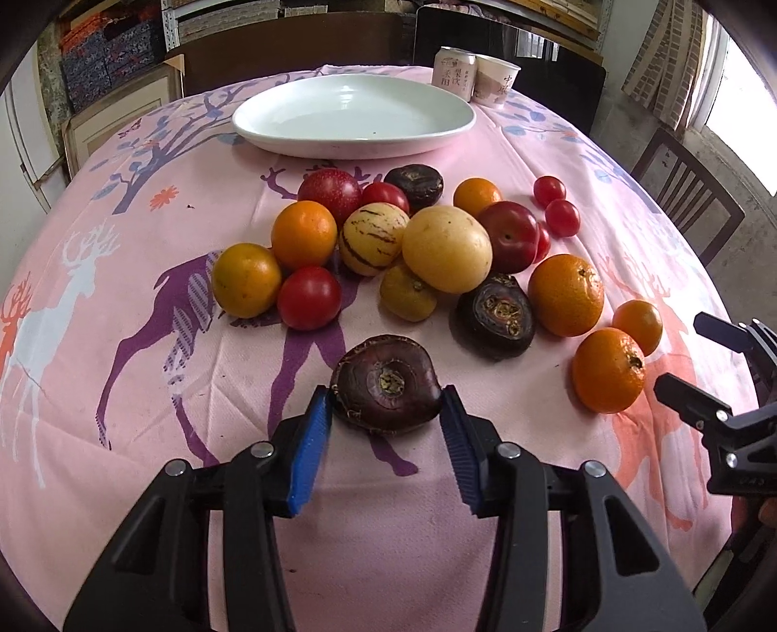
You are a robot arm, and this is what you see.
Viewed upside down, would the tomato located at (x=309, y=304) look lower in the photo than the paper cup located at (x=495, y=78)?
no
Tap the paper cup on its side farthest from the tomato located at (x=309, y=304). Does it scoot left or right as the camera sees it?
left
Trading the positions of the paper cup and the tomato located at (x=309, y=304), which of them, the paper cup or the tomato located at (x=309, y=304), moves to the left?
the paper cup
